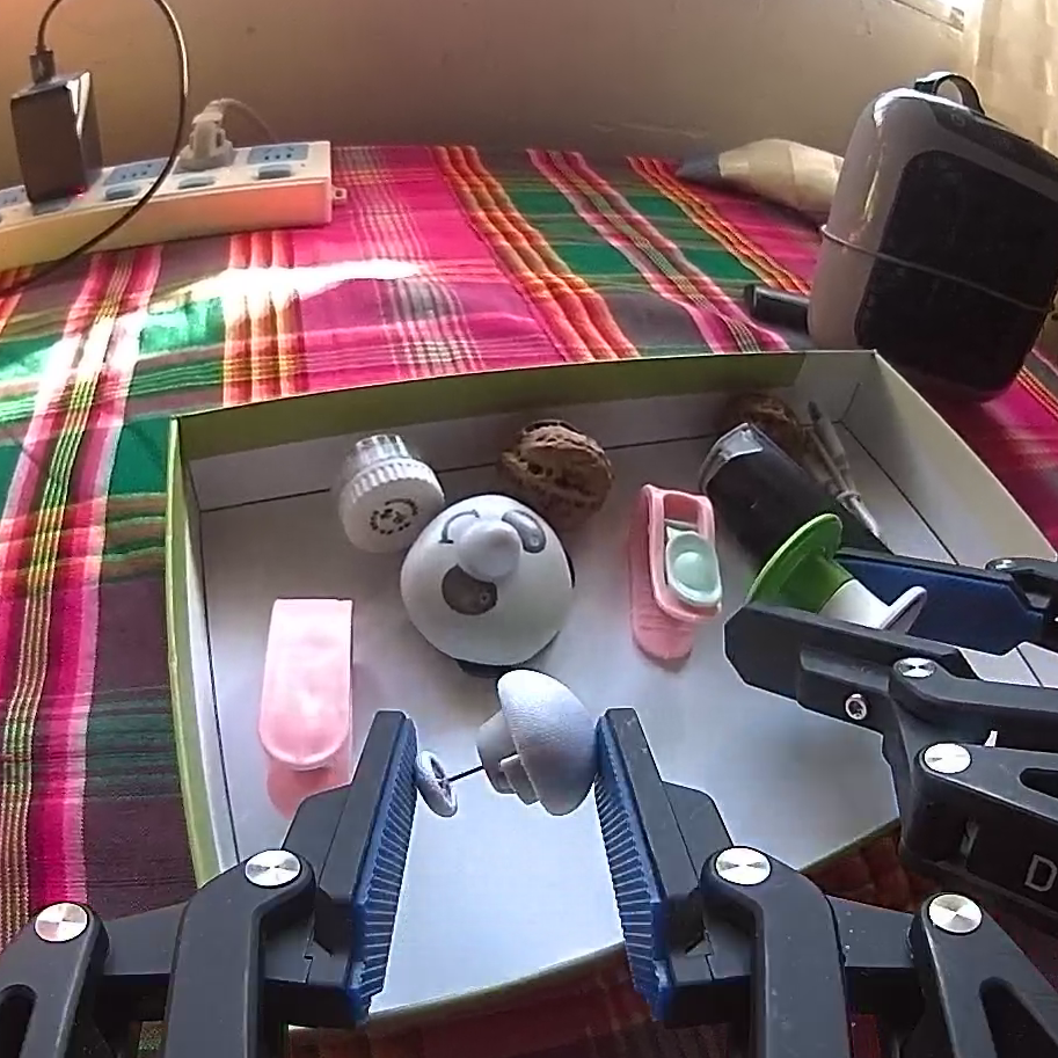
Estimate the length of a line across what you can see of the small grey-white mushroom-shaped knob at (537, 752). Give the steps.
Physical size ≈ 2.0 cm
Edge pixels: (520, 798), (564, 685)
Size in pixels = √((564 - 520)² + (798 - 685)²) = 121 px
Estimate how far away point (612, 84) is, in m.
0.472
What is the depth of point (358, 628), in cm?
17.3
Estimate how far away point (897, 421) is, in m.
0.231
